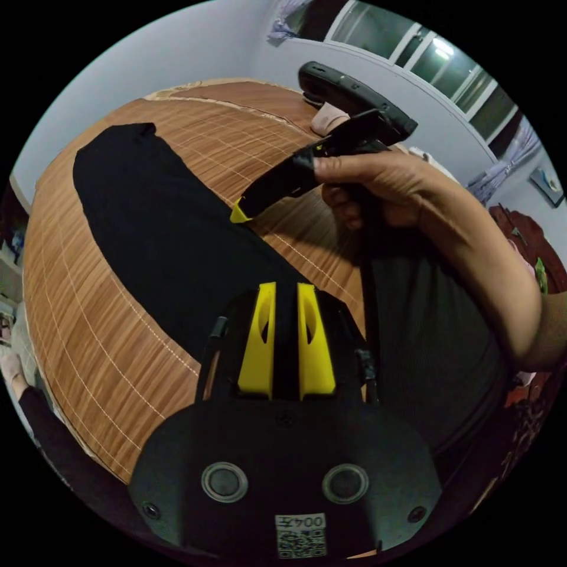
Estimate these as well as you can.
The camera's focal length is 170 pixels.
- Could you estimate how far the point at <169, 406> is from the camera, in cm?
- 14.7 cm
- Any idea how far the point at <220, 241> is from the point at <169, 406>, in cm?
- 23.6 cm
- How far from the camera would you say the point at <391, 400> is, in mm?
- 177 mm
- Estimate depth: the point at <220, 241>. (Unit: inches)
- 8.9 in
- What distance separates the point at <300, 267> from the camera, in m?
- 0.253 m
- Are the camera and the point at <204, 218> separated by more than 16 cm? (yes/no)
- yes
